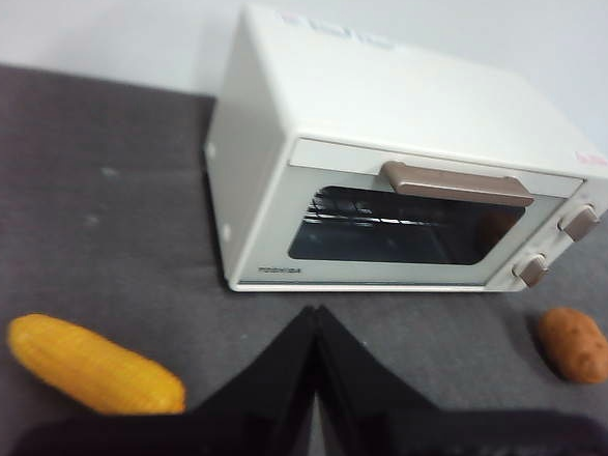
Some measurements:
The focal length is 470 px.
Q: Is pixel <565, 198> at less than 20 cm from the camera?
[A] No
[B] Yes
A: A
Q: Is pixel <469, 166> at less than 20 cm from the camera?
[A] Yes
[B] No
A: B
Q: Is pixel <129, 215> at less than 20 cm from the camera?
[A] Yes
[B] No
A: B
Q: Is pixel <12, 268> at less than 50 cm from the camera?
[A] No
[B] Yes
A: B
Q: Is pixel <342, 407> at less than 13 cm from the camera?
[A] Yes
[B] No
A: A
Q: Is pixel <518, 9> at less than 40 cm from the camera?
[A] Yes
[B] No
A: B
